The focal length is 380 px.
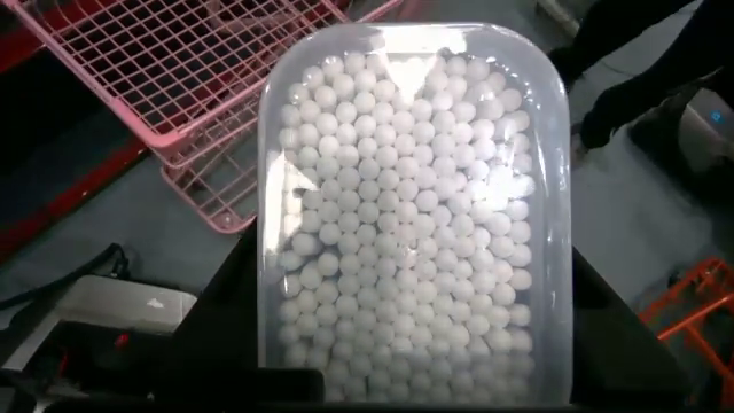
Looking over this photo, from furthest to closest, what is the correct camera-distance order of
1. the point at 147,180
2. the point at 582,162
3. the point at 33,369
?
the point at 582,162
the point at 147,180
the point at 33,369

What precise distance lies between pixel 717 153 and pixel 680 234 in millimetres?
338

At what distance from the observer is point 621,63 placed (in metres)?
1.64

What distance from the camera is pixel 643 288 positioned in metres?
1.41

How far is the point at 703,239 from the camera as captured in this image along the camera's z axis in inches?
59.98

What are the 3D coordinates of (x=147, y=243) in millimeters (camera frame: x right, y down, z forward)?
(-615, 107, 1060)

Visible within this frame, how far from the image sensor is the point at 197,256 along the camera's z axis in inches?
42.85

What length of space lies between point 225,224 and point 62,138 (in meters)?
0.47

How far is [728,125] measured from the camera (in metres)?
1.39

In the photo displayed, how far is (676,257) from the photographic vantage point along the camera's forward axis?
1.48 metres

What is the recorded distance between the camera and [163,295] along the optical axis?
844 mm

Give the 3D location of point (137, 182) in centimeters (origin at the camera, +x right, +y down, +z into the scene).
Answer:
(-65.1, -6.7, 107.1)

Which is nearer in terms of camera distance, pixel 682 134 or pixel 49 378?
pixel 49 378

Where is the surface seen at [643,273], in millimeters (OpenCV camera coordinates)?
(1084, 260, 1429)

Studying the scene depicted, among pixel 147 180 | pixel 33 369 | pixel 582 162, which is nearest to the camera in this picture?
pixel 33 369

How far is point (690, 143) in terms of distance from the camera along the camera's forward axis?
1446 millimetres

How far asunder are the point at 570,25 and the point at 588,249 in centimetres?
95.1

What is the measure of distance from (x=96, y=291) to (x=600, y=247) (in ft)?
5.26

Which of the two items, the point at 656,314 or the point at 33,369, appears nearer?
the point at 33,369

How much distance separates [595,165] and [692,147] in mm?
364

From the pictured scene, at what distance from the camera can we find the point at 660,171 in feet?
5.12

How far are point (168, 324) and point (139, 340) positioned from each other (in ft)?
0.23

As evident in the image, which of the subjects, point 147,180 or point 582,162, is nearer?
point 147,180
